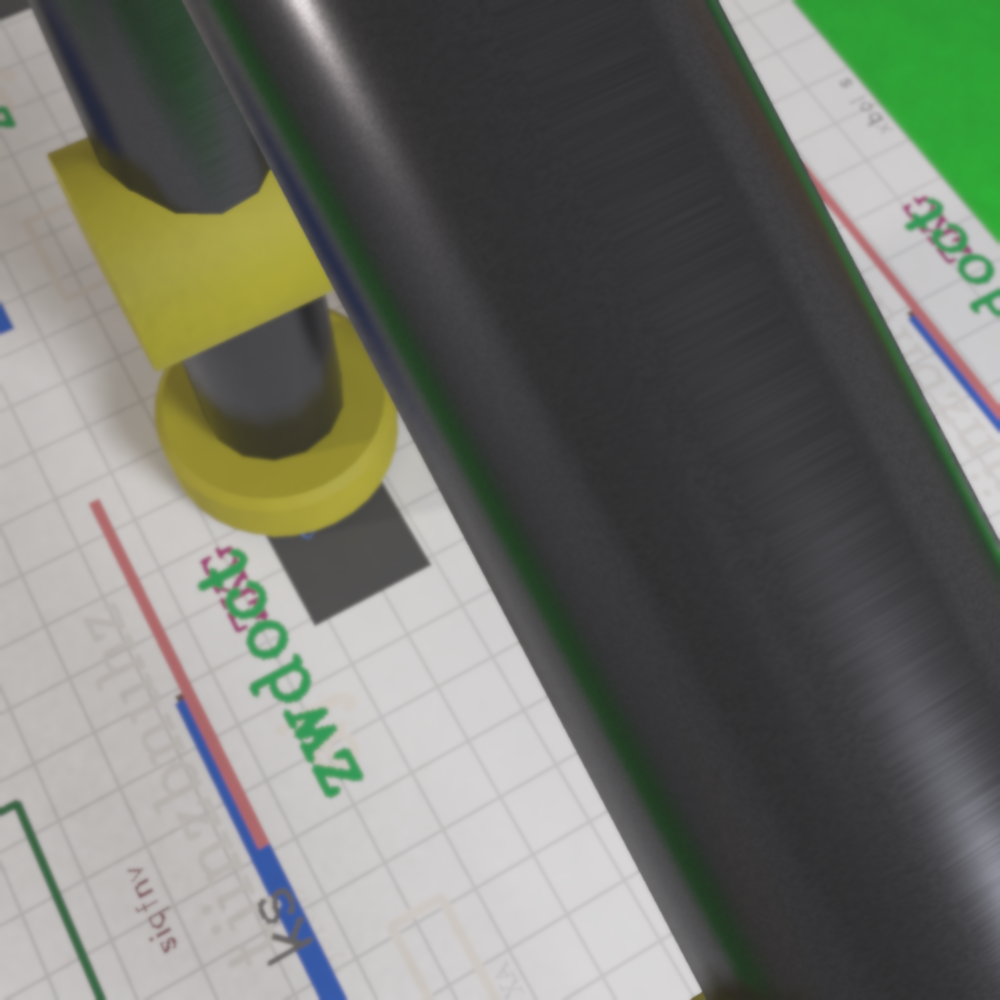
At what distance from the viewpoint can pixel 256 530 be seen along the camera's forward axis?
582 mm

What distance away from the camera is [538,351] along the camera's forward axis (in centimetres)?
14.8

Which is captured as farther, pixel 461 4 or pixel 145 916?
pixel 145 916

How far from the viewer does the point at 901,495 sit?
0.495ft

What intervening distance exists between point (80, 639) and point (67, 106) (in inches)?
11.09

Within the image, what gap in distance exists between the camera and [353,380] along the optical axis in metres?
0.582

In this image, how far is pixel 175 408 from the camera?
576 millimetres

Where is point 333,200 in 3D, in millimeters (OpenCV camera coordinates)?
(-19, -35, 158)

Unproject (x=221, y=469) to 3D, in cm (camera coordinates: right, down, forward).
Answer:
(-11.5, -1.3, 56.5)

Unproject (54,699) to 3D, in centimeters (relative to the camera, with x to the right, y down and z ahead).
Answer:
(-18.3, 8.2, 56.0)

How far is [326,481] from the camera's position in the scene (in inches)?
22.16

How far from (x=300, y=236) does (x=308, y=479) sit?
0.495 ft

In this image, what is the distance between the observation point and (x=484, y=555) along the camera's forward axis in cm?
16.6

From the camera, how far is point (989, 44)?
1.676 metres

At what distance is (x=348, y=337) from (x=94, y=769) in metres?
0.208

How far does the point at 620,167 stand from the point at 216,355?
1.186 feet

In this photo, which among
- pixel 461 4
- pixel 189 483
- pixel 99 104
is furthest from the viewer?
pixel 189 483

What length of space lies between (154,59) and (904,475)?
0.287 meters

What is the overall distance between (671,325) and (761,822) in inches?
2.17

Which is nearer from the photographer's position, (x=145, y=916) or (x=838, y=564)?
(x=838, y=564)

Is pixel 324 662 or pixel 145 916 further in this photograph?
pixel 324 662

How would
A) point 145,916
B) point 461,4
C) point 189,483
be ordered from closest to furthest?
point 461,4
point 145,916
point 189,483

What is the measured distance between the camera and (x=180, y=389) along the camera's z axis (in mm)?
579
